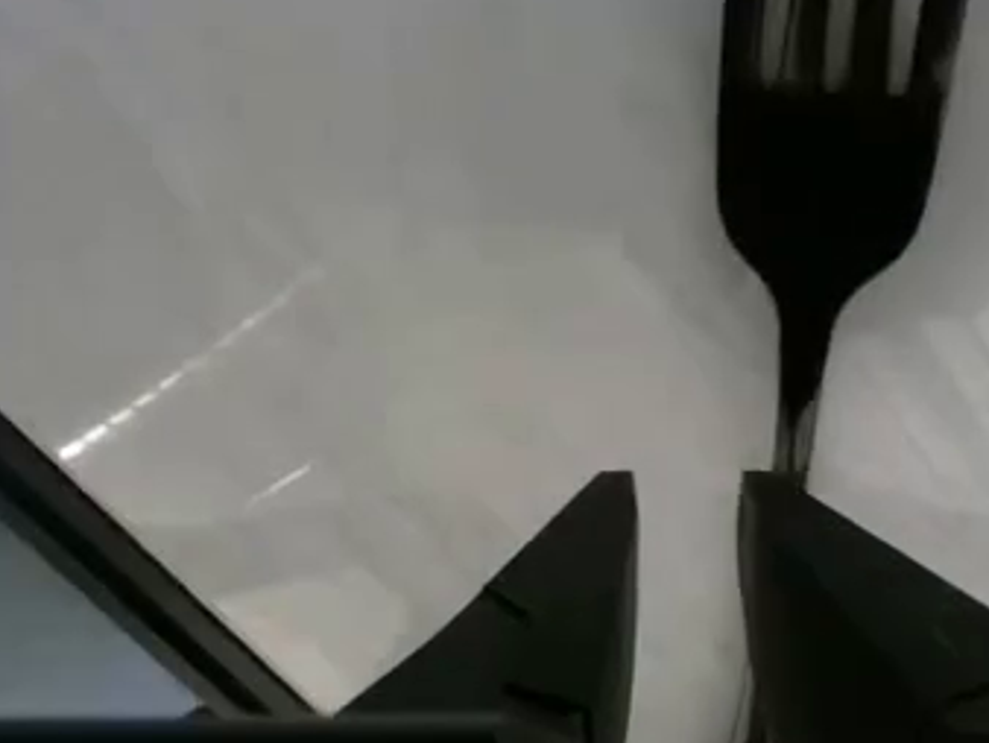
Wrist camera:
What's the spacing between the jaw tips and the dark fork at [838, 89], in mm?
approx. 50 mm
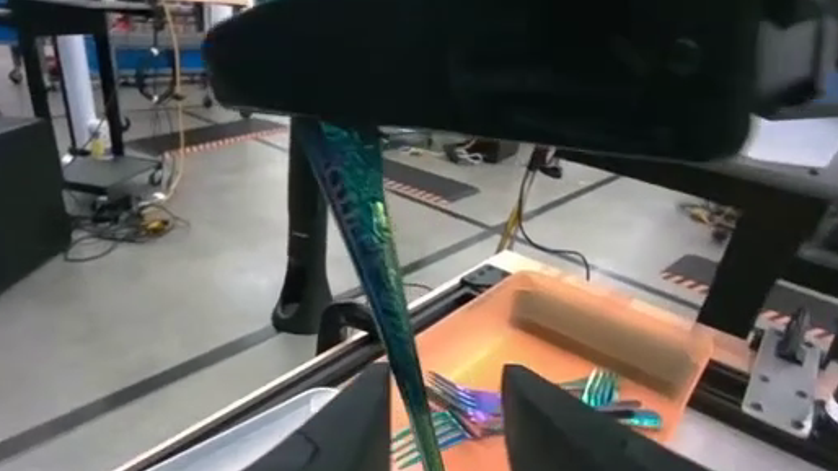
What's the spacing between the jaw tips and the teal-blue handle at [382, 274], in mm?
approx. 28 mm
